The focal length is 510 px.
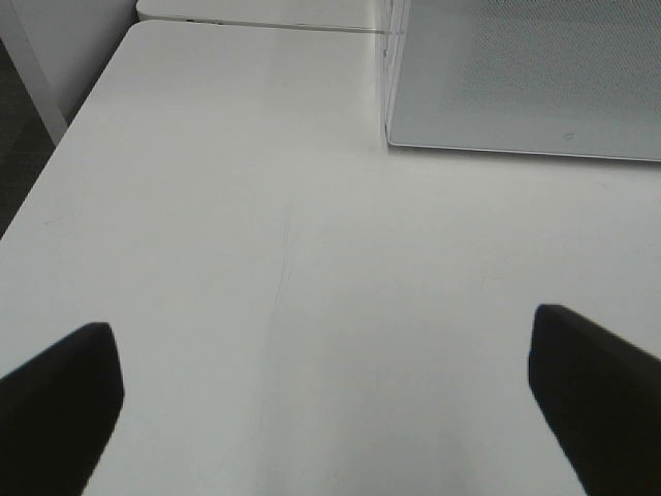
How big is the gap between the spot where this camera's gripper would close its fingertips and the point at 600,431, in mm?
57

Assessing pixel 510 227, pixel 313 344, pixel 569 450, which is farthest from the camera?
pixel 510 227

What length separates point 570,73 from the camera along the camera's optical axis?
0.486 meters

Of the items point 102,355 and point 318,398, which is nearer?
point 102,355

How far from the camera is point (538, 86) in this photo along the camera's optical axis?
19.58 inches

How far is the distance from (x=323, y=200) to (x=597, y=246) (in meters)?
0.269

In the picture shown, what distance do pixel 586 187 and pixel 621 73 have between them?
118 mm

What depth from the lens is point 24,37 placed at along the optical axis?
608 millimetres

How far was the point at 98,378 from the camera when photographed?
0.360ft

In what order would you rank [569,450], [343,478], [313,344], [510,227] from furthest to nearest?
[510,227] → [313,344] → [343,478] → [569,450]

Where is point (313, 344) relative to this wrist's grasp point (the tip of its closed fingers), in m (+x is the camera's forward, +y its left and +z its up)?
(0.302, 0.013, -0.067)

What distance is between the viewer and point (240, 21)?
30.23 inches

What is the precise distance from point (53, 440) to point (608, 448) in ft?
0.333

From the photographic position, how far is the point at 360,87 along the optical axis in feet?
2.169

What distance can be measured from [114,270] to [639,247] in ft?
1.623

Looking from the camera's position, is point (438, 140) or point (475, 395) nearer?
point (475, 395)

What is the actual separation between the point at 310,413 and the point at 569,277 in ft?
0.869

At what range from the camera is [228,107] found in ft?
2.073

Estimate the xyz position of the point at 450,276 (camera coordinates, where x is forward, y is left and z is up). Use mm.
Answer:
(468, -112, -47)

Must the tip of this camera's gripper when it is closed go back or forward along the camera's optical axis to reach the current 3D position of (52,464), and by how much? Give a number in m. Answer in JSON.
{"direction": "back", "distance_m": 0.027}

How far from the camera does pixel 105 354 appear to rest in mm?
114

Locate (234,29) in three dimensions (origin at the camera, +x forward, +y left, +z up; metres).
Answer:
(0.754, 0.138, 0.288)

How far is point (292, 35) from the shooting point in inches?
29.25

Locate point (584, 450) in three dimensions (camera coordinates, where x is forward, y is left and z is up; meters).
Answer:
(0.102, -0.051, -0.045)

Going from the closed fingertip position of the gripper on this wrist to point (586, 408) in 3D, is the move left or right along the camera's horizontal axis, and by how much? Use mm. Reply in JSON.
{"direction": "right", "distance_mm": 50}

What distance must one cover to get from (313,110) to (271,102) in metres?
0.055

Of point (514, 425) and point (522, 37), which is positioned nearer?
point (514, 425)
